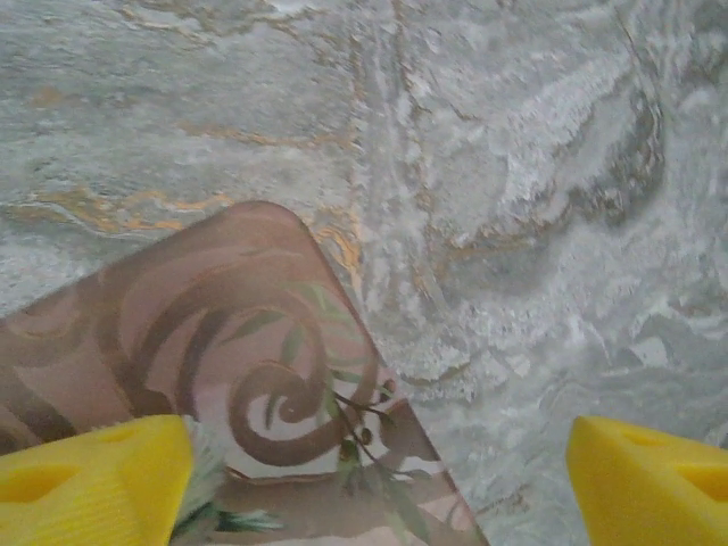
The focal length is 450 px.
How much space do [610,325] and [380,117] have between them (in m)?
0.186

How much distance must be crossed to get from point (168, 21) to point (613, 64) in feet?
0.883

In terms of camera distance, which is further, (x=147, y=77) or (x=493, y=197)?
(x=493, y=197)

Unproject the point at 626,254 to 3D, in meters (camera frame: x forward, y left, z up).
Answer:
(0.282, -0.163, 0.012)

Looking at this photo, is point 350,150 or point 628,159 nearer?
point 350,150

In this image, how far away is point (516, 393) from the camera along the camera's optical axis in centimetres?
23.8

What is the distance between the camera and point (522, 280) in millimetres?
245

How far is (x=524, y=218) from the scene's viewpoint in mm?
249

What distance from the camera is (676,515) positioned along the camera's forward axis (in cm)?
6.1

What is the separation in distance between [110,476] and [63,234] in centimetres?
12.4

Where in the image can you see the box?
[250, 375]

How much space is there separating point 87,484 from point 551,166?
263 millimetres

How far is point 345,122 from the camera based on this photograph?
208 mm

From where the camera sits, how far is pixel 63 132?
0.161 m

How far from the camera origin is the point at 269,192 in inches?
7.53

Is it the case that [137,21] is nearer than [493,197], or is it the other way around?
[137,21]

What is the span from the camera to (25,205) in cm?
15.5

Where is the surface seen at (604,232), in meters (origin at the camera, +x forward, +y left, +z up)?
(0.275, -0.146, 0.025)
